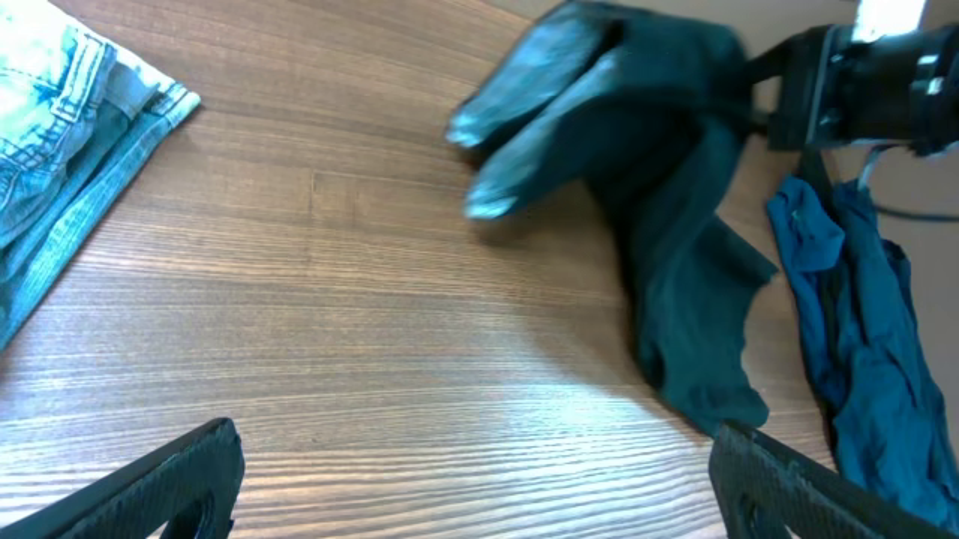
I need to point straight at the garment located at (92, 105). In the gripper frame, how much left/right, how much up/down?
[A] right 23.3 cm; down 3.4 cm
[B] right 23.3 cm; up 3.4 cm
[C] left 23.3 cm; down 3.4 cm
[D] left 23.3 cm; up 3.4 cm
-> [D]
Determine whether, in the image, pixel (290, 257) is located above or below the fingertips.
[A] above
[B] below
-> [A]
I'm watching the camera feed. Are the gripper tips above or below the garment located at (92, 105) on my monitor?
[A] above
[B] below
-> [B]
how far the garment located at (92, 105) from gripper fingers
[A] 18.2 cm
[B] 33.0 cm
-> [B]
